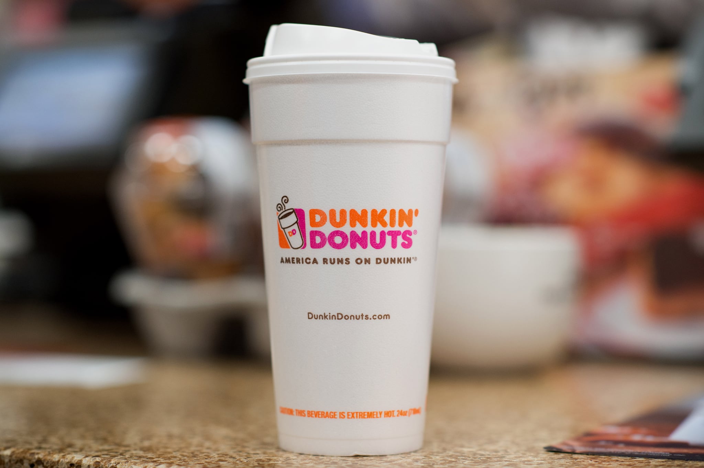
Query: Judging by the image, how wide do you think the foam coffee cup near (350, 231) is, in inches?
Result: 3.1
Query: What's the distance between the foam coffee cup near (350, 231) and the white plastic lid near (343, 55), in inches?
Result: 3.1
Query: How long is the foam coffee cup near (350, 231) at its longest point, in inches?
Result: 7.5
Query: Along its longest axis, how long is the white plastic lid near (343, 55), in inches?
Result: 3.6
